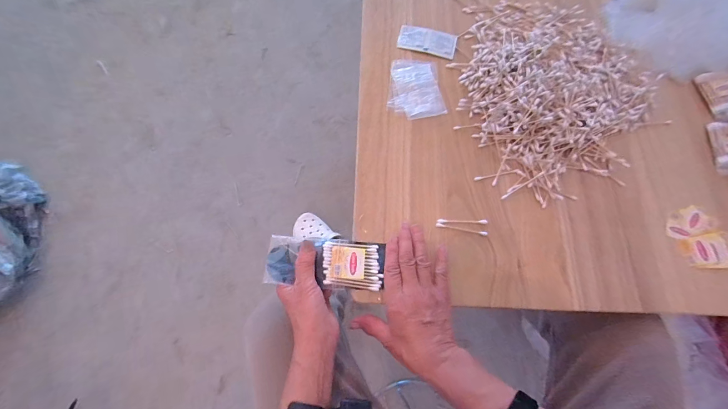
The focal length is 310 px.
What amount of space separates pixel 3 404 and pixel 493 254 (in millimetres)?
1211

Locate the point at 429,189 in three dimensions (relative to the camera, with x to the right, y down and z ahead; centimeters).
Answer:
(9.7, -2.2, 45.7)

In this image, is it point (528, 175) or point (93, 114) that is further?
point (93, 114)

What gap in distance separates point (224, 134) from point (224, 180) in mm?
173

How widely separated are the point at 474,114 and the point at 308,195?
58.7cm

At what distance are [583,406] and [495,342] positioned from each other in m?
0.491

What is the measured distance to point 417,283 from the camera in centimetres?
38.7

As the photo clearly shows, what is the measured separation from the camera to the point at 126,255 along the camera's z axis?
0.875 m

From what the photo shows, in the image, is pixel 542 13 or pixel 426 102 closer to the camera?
pixel 426 102

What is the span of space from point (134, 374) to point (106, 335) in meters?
0.126

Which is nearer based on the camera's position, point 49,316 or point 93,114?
point 49,316

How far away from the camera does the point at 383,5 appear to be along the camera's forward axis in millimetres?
567

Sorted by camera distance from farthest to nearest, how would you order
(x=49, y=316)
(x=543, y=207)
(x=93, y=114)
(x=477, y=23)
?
(x=93, y=114)
(x=49, y=316)
(x=477, y=23)
(x=543, y=207)

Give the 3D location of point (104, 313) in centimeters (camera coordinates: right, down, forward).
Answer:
(-70.1, 29.4, 84.1)

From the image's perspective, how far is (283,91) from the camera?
3.588 feet

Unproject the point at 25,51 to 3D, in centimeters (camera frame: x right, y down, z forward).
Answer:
(-122.0, -55.1, 111.9)

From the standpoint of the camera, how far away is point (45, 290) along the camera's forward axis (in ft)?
2.841

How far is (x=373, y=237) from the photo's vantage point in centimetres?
42.5

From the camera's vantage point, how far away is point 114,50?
3.673 ft

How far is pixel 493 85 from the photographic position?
49.3cm

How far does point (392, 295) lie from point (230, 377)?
660 millimetres

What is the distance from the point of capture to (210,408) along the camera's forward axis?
77.9 centimetres

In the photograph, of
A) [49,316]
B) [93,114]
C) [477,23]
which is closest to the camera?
[477,23]
